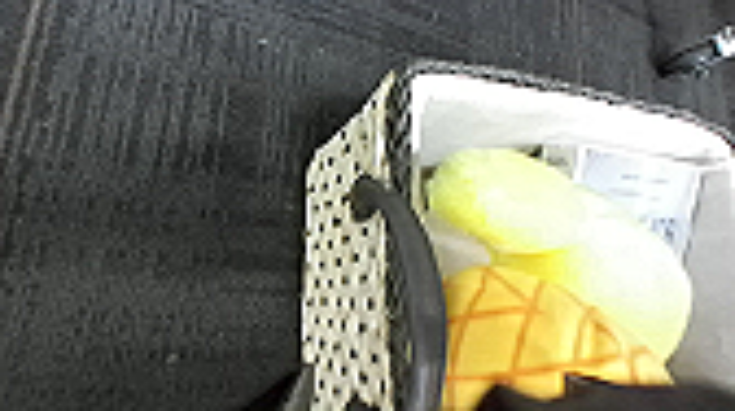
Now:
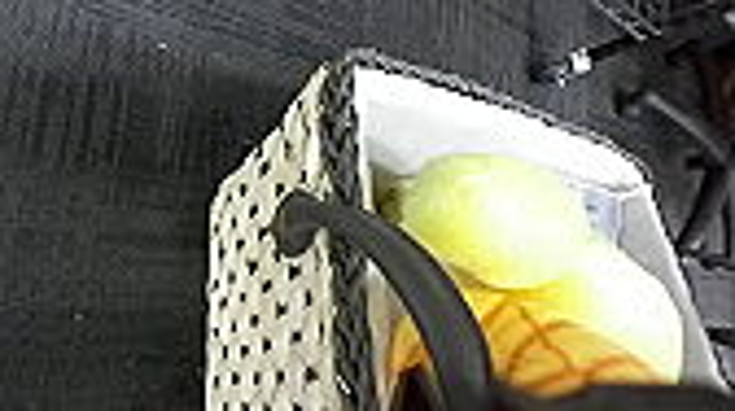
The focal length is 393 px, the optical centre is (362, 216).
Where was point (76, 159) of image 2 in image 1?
[172, 166]
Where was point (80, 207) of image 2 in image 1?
[177, 222]
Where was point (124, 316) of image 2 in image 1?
[223, 359]
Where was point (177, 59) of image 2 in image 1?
[278, 54]
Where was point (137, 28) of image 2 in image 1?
[238, 21]
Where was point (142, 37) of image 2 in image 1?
[242, 31]
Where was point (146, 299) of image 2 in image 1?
[248, 336]
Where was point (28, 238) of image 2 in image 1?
[119, 260]
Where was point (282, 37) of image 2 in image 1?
[386, 29]
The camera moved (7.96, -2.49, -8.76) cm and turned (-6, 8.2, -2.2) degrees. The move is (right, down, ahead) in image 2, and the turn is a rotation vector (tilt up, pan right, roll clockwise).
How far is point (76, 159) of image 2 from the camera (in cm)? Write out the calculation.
In image 1: (172, 166)
Lens distortion: small
Without the rotation = (172, 166) rotated by (6, -8.2, 2.2) degrees = (95, 108)
Parallax in y = 108 - 159 = -51 px
Pixels from centre = 108 - 216 = -108 px
Depth = (focal length × move down - pixels from centre × move ahead) / parallax = (393 × (-2.49) - (-108) × (-8.76)) / (-51) = (-978.57 - 946.08) / (-51) = -1924.65 / (-51) = 37.7 cm
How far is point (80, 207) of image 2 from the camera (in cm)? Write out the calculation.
In image 1: (177, 222)
Lens distortion: small
Without the rotation = (177, 222) rotated by (6, -8.2, 2.2) degrees = (102, 171)
Parallax in y = 171 - 207 = -36 px
Pixels from centre = 171 - 216 = -45 px
Depth = (focal length × move down - pixels from centre × move ahead) / parallax = (393 × (-2.49) - (-45) × (-8.76)) / (-36) = (-978.57 - 394.2) / (-36) = -1372.77 / (-36) = 38.1 cm
